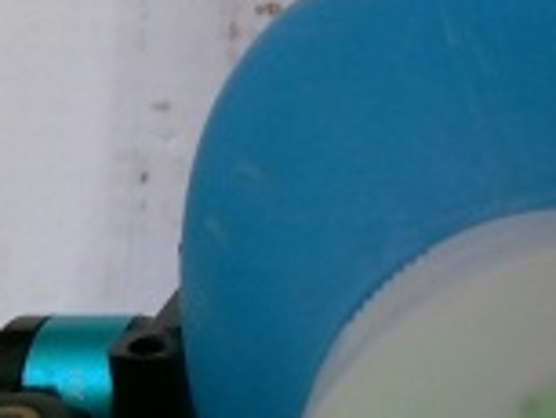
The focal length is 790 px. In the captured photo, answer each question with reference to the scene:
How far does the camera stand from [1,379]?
0.302 ft

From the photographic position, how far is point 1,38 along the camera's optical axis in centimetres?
37.2

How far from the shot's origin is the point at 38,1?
36.8 centimetres

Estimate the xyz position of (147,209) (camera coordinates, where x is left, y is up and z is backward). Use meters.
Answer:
(0.055, -0.001, -0.365)

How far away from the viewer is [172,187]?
36.2 cm

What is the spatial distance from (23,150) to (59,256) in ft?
0.159

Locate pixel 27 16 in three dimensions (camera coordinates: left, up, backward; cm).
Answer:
(10.5, 8.2, -36.9)

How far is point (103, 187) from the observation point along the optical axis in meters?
0.368

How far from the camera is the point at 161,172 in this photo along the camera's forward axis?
36.2cm

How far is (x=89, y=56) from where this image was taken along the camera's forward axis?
36.5 cm

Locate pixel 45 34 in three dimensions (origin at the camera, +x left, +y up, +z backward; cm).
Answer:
(9.7, 7.4, -36.8)

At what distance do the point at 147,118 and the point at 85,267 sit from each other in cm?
7.2

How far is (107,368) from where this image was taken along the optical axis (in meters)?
0.091

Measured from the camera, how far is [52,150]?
1.219 feet

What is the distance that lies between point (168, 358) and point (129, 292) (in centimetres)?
28.8
